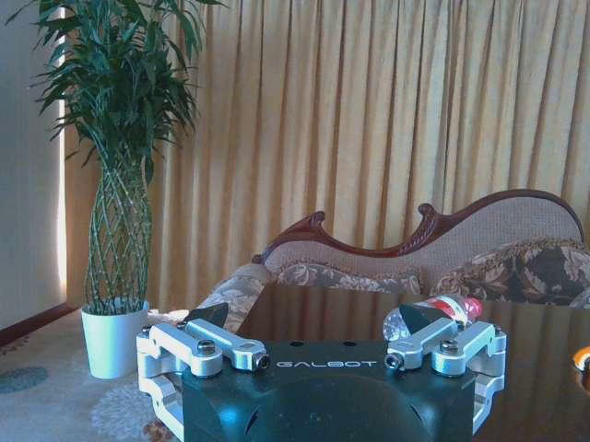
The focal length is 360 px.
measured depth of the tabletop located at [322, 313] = 0.6 m.
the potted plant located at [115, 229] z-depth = 1.7 m.
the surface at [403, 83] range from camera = 2.3 m.
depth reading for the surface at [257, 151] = 2.4 m.
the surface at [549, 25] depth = 2.3 m.
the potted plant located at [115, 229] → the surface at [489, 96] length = 2.4 m.
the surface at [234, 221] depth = 2.5 m.
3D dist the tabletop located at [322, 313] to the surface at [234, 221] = 2.0 m.
